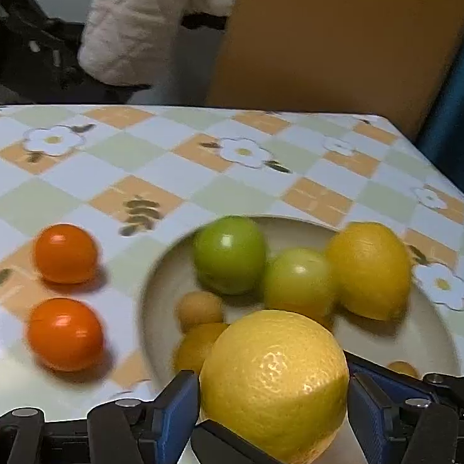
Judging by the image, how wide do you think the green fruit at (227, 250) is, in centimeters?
Roughly 4.2 cm.

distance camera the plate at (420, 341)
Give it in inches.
Roughly 11.8 in from the viewpoint.

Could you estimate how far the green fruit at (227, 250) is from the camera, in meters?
Looks like 0.269 m.

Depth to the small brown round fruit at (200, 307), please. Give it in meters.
Depth: 0.254 m.

